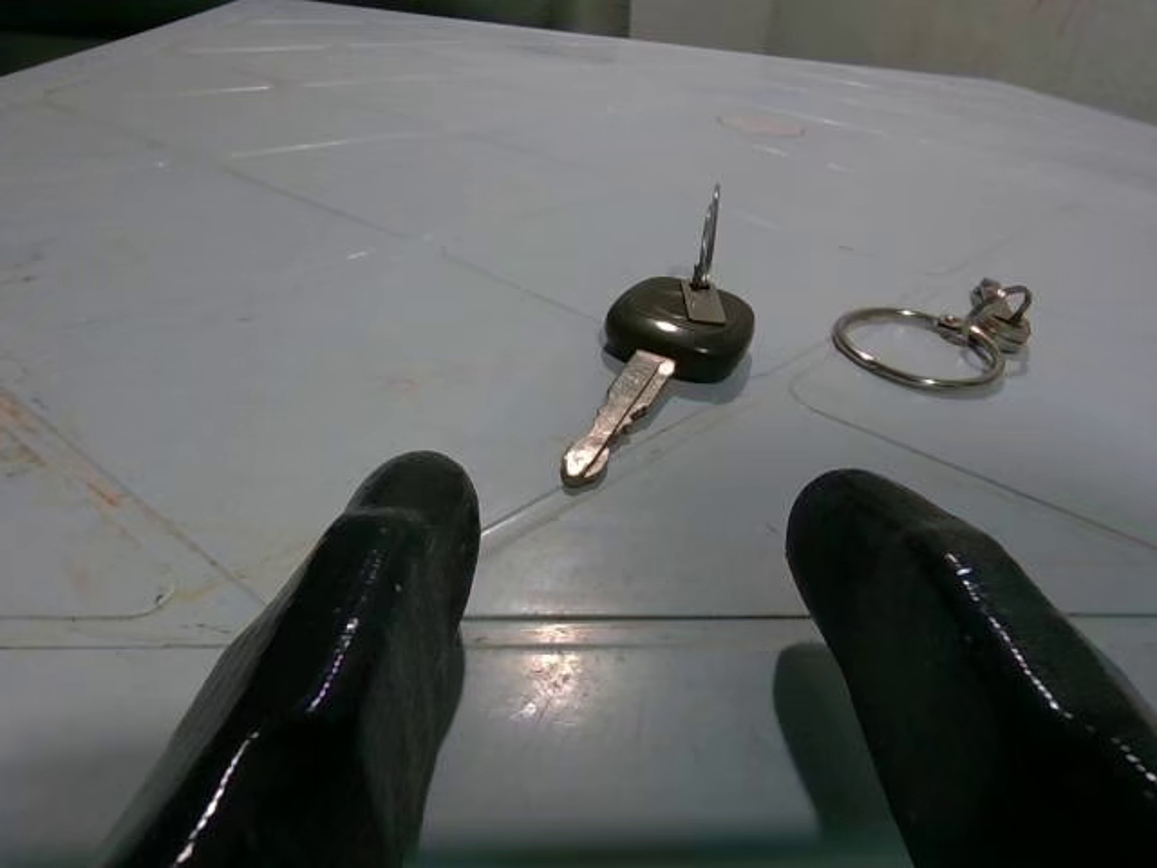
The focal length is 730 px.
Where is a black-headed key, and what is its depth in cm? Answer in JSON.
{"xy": [684, 330], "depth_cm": 18.7}
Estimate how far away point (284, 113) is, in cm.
36.8
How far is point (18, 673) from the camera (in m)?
0.10
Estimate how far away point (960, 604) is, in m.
0.07
